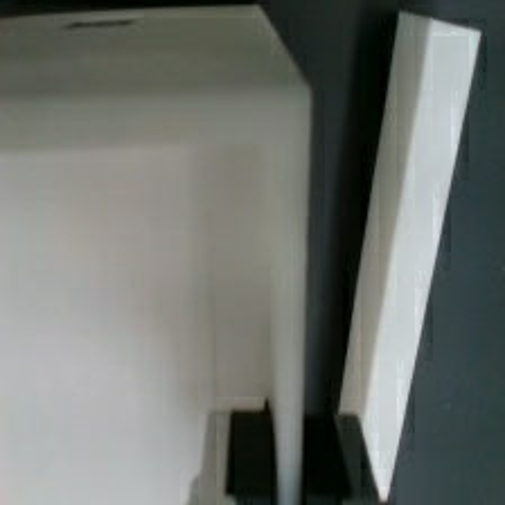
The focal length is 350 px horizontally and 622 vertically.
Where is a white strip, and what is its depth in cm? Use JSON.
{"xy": [433, 61], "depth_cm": 14.0}
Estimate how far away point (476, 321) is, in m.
0.203
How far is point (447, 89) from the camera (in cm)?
14.2
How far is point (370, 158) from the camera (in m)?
0.179
